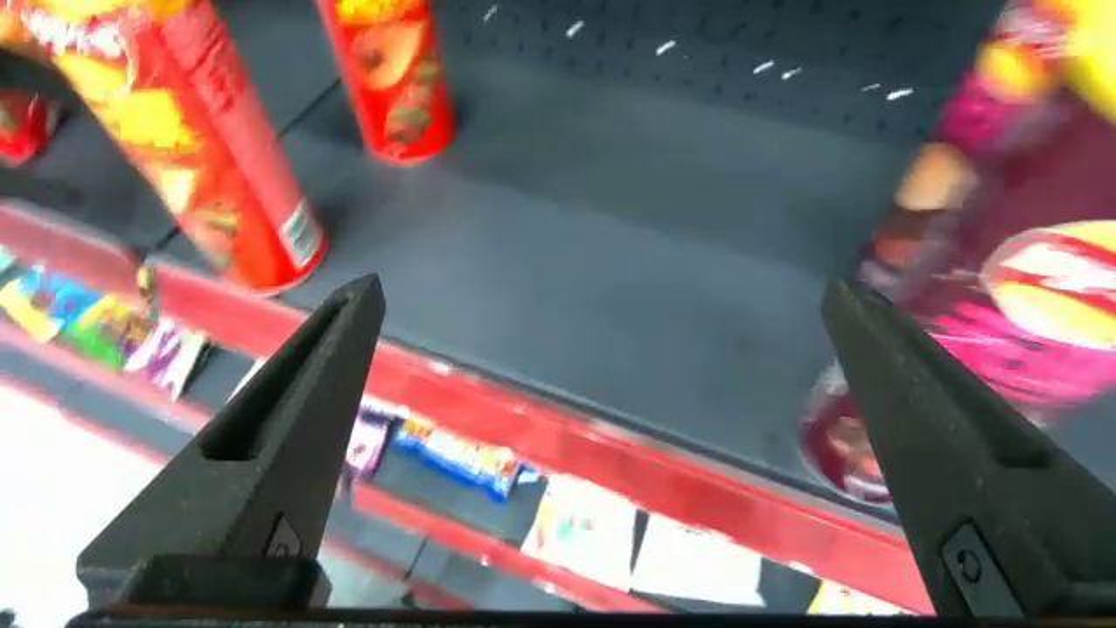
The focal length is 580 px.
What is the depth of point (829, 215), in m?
0.385
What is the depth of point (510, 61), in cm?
49.6
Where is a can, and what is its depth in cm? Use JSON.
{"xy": [381, 28], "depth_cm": 33.8}
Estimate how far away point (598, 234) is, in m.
0.375
